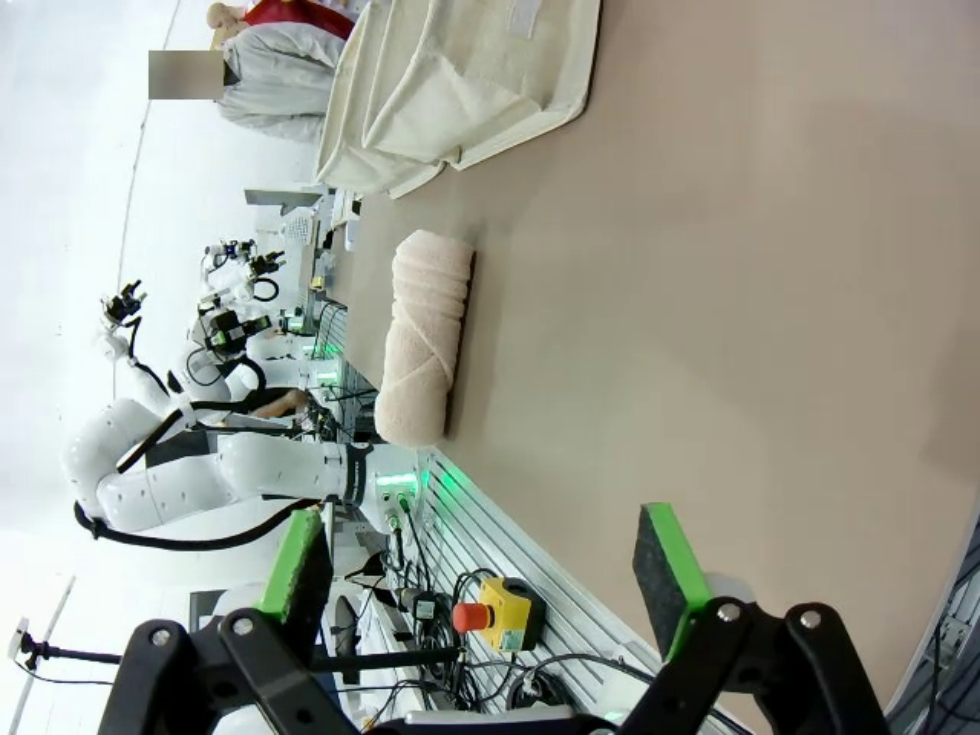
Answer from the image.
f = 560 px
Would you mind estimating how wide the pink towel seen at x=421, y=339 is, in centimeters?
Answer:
7.1 cm.
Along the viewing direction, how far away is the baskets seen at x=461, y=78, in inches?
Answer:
13.7 in.
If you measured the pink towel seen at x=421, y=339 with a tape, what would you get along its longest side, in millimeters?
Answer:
211 mm.
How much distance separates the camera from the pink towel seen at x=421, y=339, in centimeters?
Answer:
53.7 cm.
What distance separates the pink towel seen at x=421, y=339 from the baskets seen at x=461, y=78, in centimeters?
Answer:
25.9 cm.
